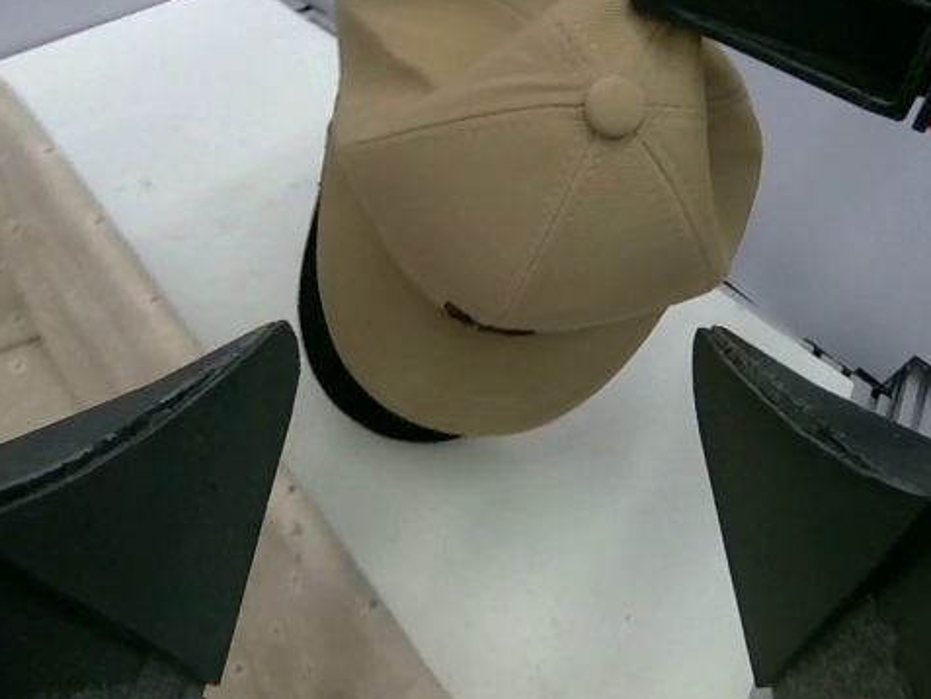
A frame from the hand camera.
> Suppose a toy car drives from the little top button seen at x=615, y=104 straight to the photo's left side. Does it have to cross the middle of the photo?
yes
> Viewed in portrait after an anticlockwise quarter-turn, does the little top button seen at x=615, y=104 lie toward the bottom or top?
top
